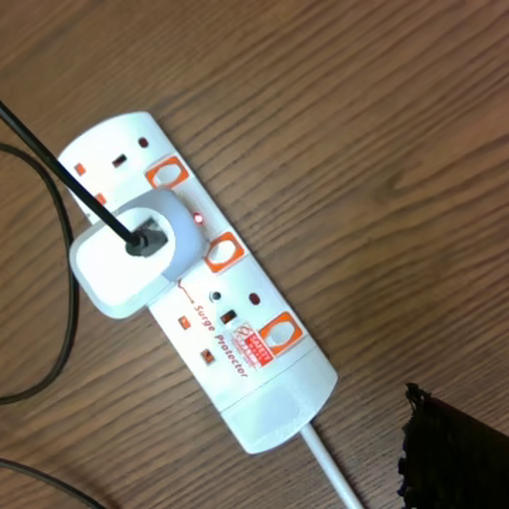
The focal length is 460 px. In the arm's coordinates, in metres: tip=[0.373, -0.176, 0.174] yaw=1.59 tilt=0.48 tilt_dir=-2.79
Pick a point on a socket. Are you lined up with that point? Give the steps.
Socket: pixel (228, 328)
Where the gripper would land: (237, 323)
Offset right in the image ≈ -0.005 m
Offset up in the image ≈ -0.003 m
Image right, in the arm's axes = (cos(yaw), sin(yaw)) = (cos(1.59), sin(1.59)) = (-0.019, 1.000)
Image up, in the arm's axes = (-sin(yaw), cos(yaw)) = (-1.000, -0.019)
Move = offset right * image right + offset up * image up = -0.005 * (-0.019, 1.000) + (-0.003) * (-1.000, -0.019) = (0.003, -0.005) m
Goal = tip + move = (0.373, -0.176) + (0.003, -0.005) = (0.376, -0.181) m
Distance to move = sqrt(0.003^2 + (-0.005)^2) = 0.006 m
Lined up (within 0.02 m)? 0.006 < 0.02, so yes
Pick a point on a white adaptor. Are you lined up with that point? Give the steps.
White adaptor: pixel (126, 265)
Where the gripper would land: (237, 323)
Offset right in the image ≈ -0.052 m
Offset up in the image ≈ 0.031 m
Image right, in the arm's axes = (cos(yaw), sin(yaw)) = (cos(1.59), sin(1.59)) = (-0.019, 1.000)
Image up, in the arm's axes = (-sin(yaw), cos(yaw)) = (-1.000, -0.019)
Move = offset right * image right + offset up * image up = -0.052 * (-0.019, 1.000) + 0.031 * (-1.000, -0.019) = (-0.030, -0.053) m
Goal = tip + move = (0.373, -0.176) + (-0.030, -0.053) = (0.343, -0.229) m
Distance to move = sqrt((-0.030)^2 + (-0.053)^2) = 0.061 m
Lined up (within 0.02 m)? 0.061 >= 0.02, so no
